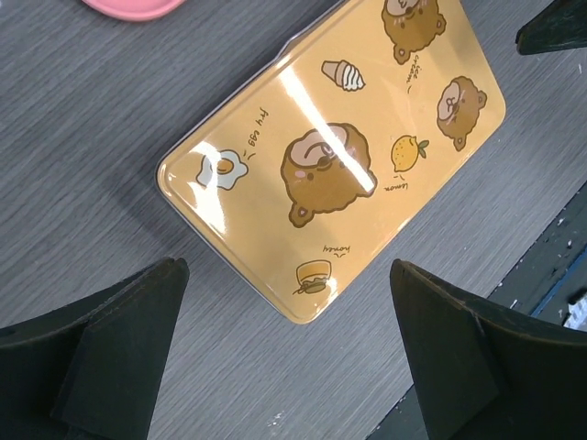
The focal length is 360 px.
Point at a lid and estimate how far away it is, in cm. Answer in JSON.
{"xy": [313, 167], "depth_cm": 17.9}
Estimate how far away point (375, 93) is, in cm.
18.5
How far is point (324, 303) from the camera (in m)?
0.197
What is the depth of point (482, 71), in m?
0.212
